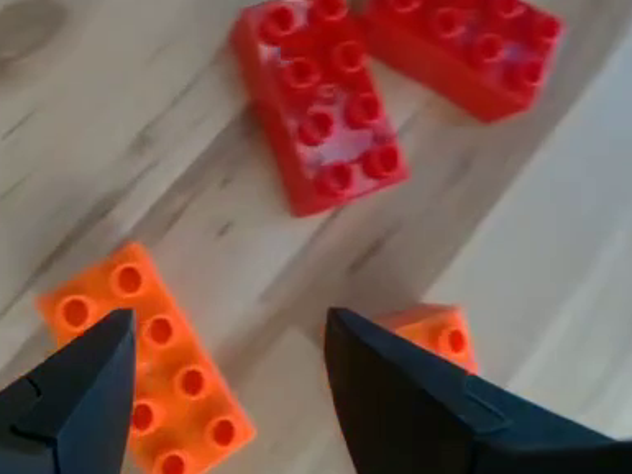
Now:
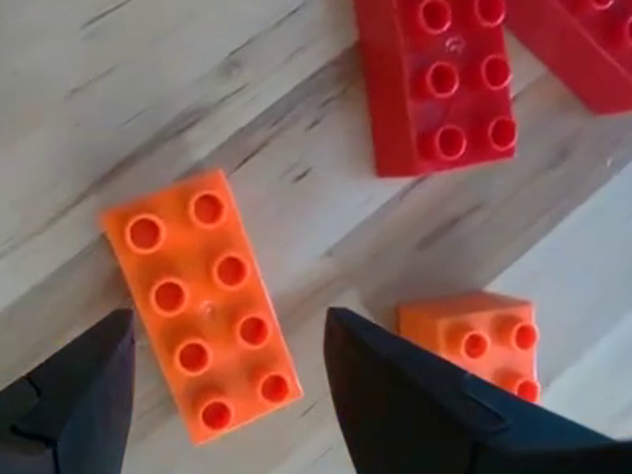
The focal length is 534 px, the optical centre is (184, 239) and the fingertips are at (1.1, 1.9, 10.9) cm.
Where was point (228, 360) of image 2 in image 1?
[174, 415]
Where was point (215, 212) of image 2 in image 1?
[137, 281]
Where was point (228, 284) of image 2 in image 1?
[161, 344]
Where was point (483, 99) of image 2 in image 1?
[364, 133]
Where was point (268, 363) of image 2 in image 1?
[213, 410]
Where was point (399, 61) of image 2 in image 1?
[280, 116]
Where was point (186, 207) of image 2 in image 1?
[108, 282]
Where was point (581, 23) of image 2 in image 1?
[444, 50]
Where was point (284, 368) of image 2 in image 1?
[230, 412]
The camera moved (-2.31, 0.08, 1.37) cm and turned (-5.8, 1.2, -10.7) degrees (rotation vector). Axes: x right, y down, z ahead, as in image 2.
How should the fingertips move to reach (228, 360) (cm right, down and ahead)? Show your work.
Same point in image 1: (174, 415)
Lens distortion: small
With the camera's turn undone = (174, 415) rotated by (5.8, -1.2, 10.7) degrees = (137, 352)
Parallax in x = 137 - 228 = -91 px
Pixels from centre = 137 - 184 = -47 px
Depth = (focal length × move right - pixels from centre × move ahead) / parallax = (534 × (-2.31) - (-47) × 1.37) / (-91) = (-1233.54 - (-64.39)) / (-91) = -1169.15 / (-91) = 12.8 cm
Right of the camera = (x - centre x) × depth / focal length = (228 - 184) × 12.8 / 534 = 1.1 cm
Down from the camera = (y - centre y) × depth / focal length = (360 - 239) × 12.8 / 534 = 2.9 cm
Offset = (right, down, depth) - fingertips = (1.1, 2.9, 12.8) - (1.1, 1.9, 10.9) = (0.0, 1.0, 1.9) cm
Between the fingers? maybe
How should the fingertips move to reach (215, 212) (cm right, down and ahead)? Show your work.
Same point in image 1: (137, 281)
Lens distortion: small
With the camera's turn undone = (137, 281) rotated by (5.8, -1.2, 10.7) degrees = (124, 217)
Parallax in x = 124 - 215 = -91 px
Pixels from centre = 124 - 184 = -60 px
Depth = (focal length × move right - pixels from centre × move ahead) / parallax = (534 × (-2.31) - (-60) × 1.37) / (-91) = (-1233.54 - (-82.2)) / (-91) = -1151.34 / (-91) = 12.7 cm
Right of the camera = (x - centre x) × depth / focal length = (215 - 184) × 12.7 / 534 = 0.7 cm
Down from the camera = (y - centre y) × depth / focal length = (212 - 239) × 12.7 / 534 = -0.6 cm
Offset = (right, down, depth) - fingertips = (0.7, -0.6, 12.7) - (1.1, 1.9, 10.9) = (-0.4, -2.5, 1.8) cm
Between the fingers? no
